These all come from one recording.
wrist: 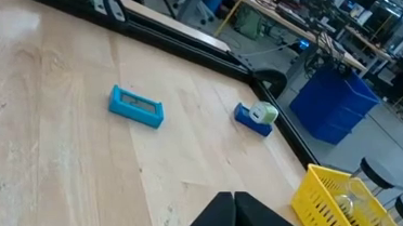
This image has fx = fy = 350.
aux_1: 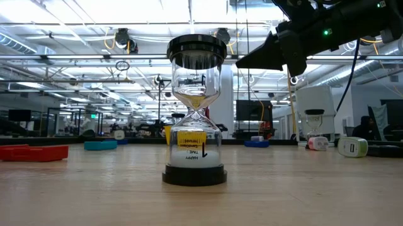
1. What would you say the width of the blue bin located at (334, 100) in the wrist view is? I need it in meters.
Measured across, the blue bin located at (334, 100) in the wrist view comes to 0.63m.
